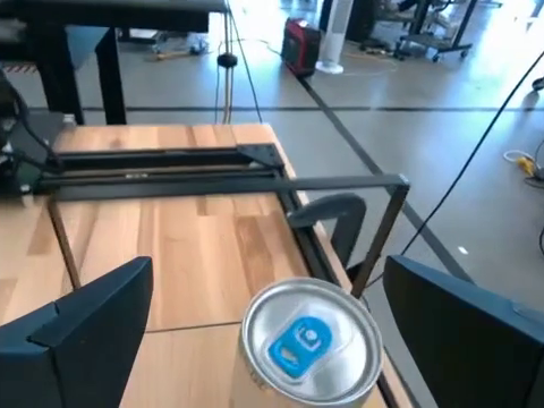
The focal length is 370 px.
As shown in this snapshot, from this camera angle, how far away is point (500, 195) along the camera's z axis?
2189 mm

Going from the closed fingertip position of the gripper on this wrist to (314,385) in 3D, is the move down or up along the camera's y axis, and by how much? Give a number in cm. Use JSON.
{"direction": "down", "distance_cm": 4.3}

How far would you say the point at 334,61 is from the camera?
353.7cm

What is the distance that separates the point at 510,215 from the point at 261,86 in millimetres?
1969

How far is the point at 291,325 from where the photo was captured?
0.461ft

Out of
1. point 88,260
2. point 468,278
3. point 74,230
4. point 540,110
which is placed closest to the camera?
point 88,260

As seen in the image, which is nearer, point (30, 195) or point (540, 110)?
point (30, 195)

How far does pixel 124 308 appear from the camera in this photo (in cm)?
8.2

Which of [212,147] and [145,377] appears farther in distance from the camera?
[212,147]

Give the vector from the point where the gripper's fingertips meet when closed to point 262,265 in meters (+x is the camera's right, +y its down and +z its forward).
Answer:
(-0.012, 0.048, 0.290)

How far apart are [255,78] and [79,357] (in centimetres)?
330.7

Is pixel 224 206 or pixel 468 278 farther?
pixel 468 278

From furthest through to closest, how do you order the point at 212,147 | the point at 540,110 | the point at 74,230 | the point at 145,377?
the point at 540,110
the point at 212,147
the point at 74,230
the point at 145,377

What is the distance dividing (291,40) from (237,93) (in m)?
0.88

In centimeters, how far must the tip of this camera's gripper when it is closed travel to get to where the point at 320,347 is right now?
4.5

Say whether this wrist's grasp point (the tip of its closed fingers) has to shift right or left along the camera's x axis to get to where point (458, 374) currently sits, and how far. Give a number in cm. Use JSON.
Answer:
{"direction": "right", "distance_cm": 3.9}

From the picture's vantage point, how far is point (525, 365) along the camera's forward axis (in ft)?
0.21

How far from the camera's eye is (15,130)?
460mm

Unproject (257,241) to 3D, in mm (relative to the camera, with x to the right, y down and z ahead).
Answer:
(-17, 44, 426)

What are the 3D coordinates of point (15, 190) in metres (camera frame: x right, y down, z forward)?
(-0.300, -0.015, 0.403)

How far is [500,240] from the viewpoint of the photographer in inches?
73.41

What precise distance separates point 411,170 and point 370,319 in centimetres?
229.8

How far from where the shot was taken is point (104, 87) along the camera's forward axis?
4.172ft

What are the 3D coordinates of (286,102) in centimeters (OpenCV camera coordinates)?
(10.1, -78.0, 285.8)

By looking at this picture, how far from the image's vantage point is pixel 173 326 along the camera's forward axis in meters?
0.33

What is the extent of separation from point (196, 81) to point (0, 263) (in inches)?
112.25
